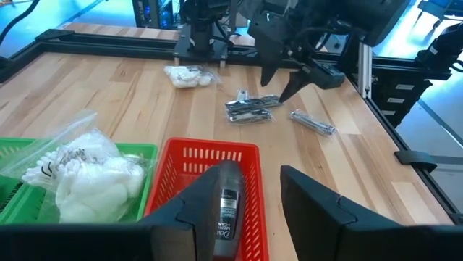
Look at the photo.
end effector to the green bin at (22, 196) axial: 9 cm
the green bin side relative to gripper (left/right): Left
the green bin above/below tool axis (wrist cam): Down: 8 cm
